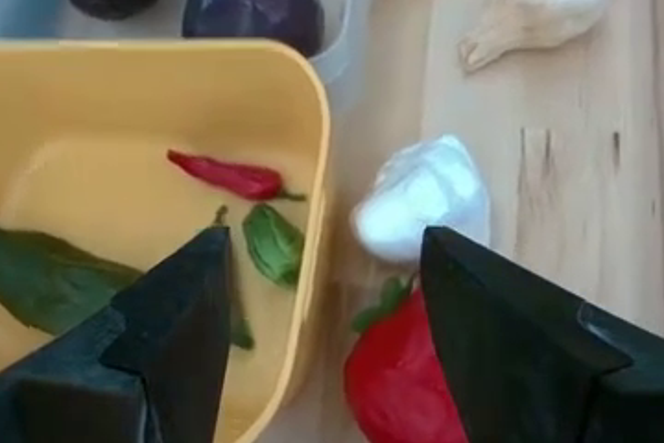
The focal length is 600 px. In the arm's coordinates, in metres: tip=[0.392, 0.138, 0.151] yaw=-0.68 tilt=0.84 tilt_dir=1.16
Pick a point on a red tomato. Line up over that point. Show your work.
Red tomato: at (395, 381)
Going straight down, the gripper lands at: (390, 338)
Error right in the image ≈ 0.001 m
Error up in the image ≈ -0.014 m
Image right, in the arm's axes = (cos(yaw), sin(yaw)) = (cos(-0.68), sin(-0.68)) = (0.778, -0.629)
Image up, in the arm's axes = (-sin(yaw), cos(yaw)) = (0.629, 0.778)
Move = error right × image right + error up × image up = 0.001 × (0.778, -0.629) + (-0.014) × (0.629, 0.778) = (-0.008, -0.012) m
Goal = tip + move = (0.392, 0.138) + (-0.008, -0.012) = (0.384, 0.126) m
Distance to move = √((-0.008)² + (-0.012)²) = 0.014 m
Lined up already (within 0.02 m)? 0.014 < 0.02, so yes
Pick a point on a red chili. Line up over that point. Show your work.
Red chili: at (251, 181)
Going straight down, the gripper lands at: (390, 338)
Error right in the image ≈ -0.062 m
Error up in the image ≈ 0.080 m
Image right, in the arm's axes = (cos(yaw), sin(yaw)) = (cos(-0.68), sin(-0.68)) = (0.778, -0.629)
Image up, in the arm's axes = (-sin(yaw), cos(yaw)) = (0.629, 0.778)
Move = error right × image right + error up × image up = -0.062 × (0.778, -0.629) + 0.080 × (0.629, 0.778) = (0.002, 0.101) m
Goal = tip + move = (0.392, 0.138) + (0.002, 0.101) = (0.394, 0.239) m
Distance to move = √(0.002² + 0.101²) = 0.101 m
Lined up already (within 0.02 m)? 0.101 ≥ 0.02, so no
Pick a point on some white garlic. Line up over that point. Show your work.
White garlic: at (546, 2)
Going straight down, the gripper lands at: (390, 338)
Error right in the image ≈ 0.074 m
Error up in the image ≈ 0.132 m
Image right, in the arm's axes = (cos(yaw), sin(yaw)) = (cos(-0.68), sin(-0.68)) = (0.778, -0.629)
Image up, in the arm's axes = (-sin(yaw), cos(yaw)) = (0.629, 0.778)
Move = error right × image right + error up × image up = 0.074 × (0.778, -0.629) + 0.132 × (0.629, 0.778) = (0.141, 0.056) m
Goal = tip + move = (0.392, 0.138) + (0.141, 0.056) = (0.533, 0.194) m
Distance to move = √(0.141² + 0.056²) = 0.152 m
Lined up already (within 0.02 m)? 0.152 ≥ 0.02, so no
